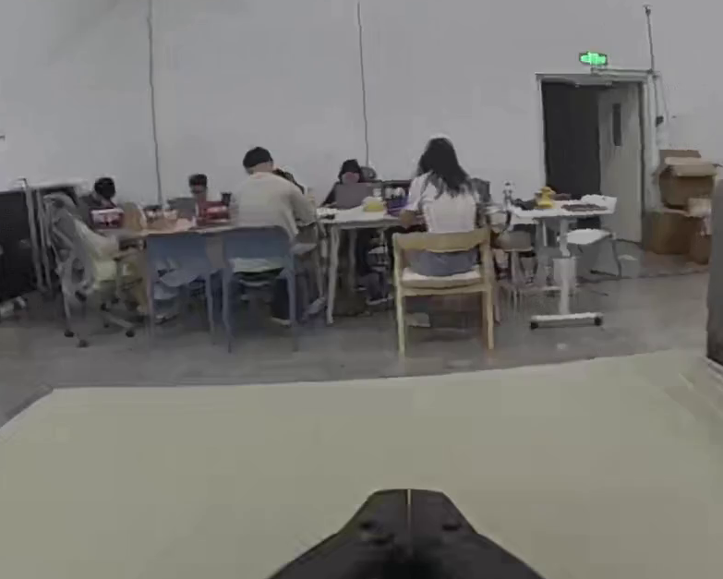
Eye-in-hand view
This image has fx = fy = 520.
point (95, 412) observed depth (meters): 1.3
point (257, 324) compared to point (57, 445), nearer: point (57, 445)
distance camera to point (270, 73) (meters): 5.7
camera distance point (183, 90) minus point (465, 284) (meters): 2.8
estimated 3D distance, point (465, 284) to point (257, 324) (meters): 1.8
depth reading for point (17, 286) (meters): 4.8
